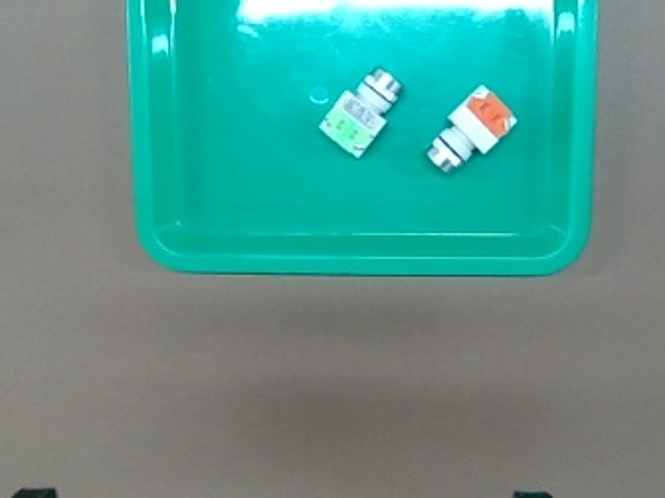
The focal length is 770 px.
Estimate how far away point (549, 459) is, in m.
0.595
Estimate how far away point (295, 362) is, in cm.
60.2
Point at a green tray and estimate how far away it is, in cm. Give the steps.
Position in the image: (266, 8)
Edges: (131, 84), (594, 84)
Size in pixels = 594 - 131 = 463 px
Physical size ~ 32.9 cm
Distance from the camera = focal length * physical size / size in pixels = 770 * 32.9 / 463 = 54.7 cm
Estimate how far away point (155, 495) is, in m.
0.628
